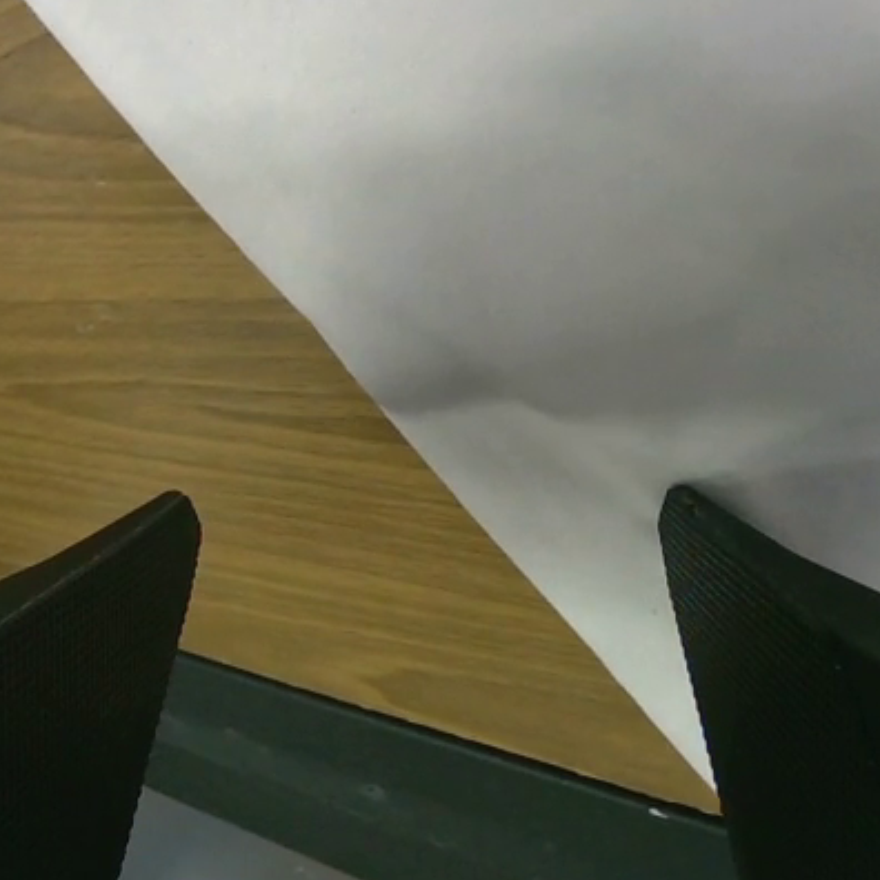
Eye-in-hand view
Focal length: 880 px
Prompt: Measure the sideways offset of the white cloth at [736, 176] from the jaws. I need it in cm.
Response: 4.1 cm right

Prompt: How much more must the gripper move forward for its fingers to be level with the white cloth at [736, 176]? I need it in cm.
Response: 1.0 cm

